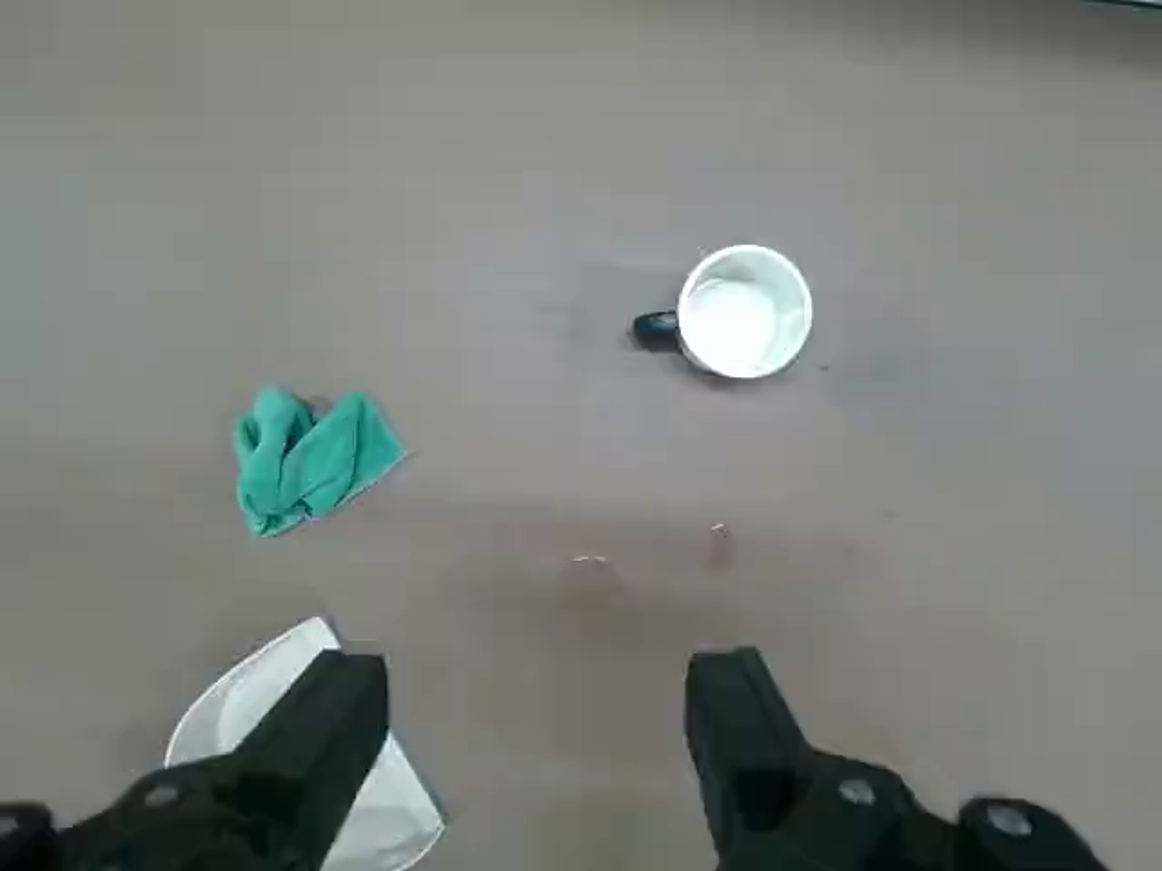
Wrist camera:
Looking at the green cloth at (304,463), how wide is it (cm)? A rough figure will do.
About 12 cm.
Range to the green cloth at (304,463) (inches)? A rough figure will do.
About 22 in.
